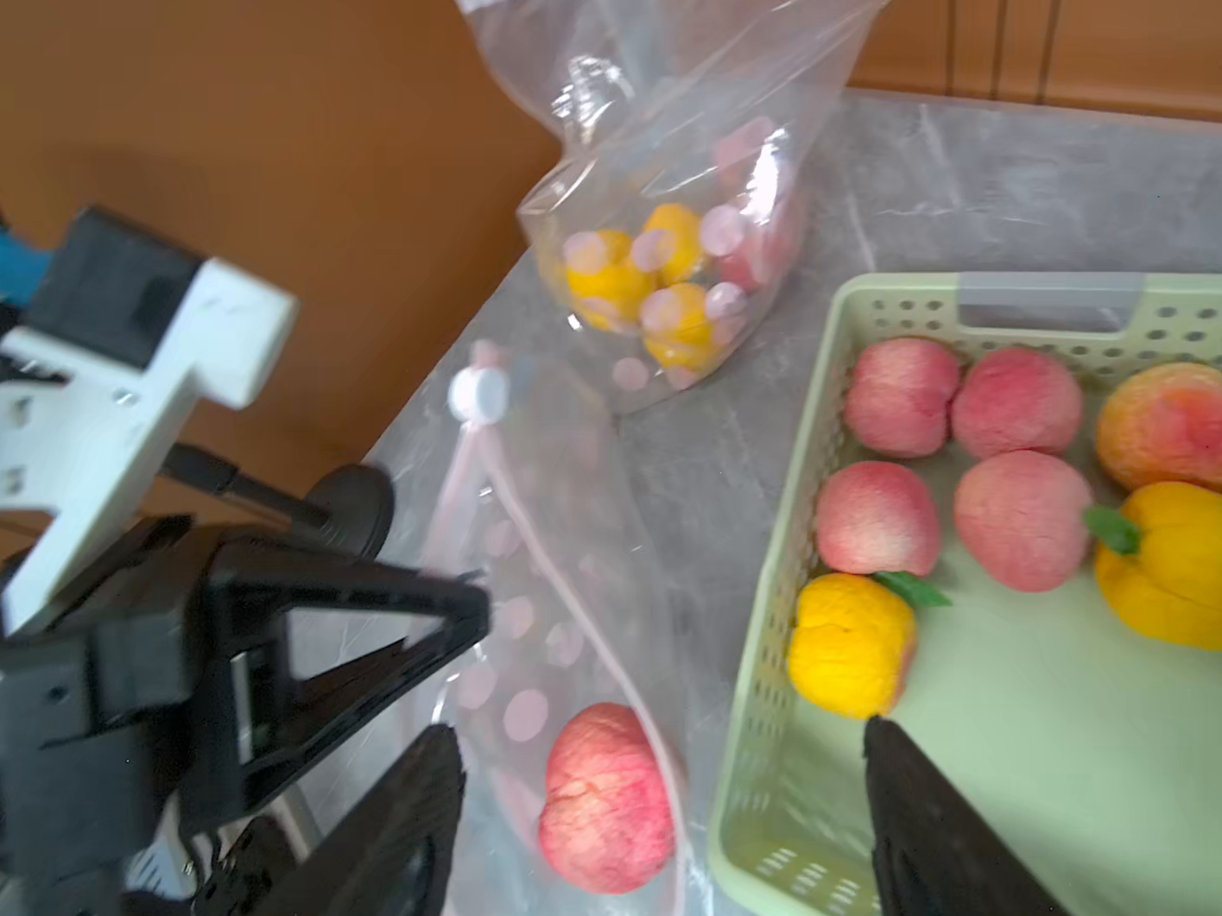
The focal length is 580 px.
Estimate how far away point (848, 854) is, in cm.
28.8
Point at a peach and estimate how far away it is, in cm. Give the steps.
Location: (606, 801)
Edges: (542, 812), (666, 787)
Size in pixels = √((666 − 542)² + (812 − 787)²) = 126 px
Real size ≈ 4.8 cm
Distance = focal length × real size / size in pixels = 580 × 4.8 / 126 = 22.1 cm
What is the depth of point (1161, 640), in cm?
25.7
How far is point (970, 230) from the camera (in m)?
0.424
